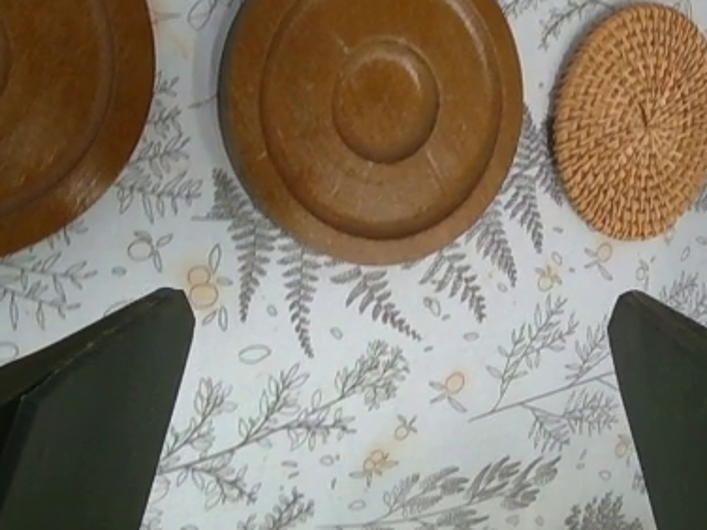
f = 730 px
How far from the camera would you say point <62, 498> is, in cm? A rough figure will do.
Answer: 10cm.
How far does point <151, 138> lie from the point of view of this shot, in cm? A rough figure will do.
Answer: 22cm.
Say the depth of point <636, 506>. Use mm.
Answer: 347mm.
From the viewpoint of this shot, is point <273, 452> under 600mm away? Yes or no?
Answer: Yes.
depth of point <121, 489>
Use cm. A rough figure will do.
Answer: 12cm.
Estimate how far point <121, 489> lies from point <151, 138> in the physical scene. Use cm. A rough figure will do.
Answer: 12cm.
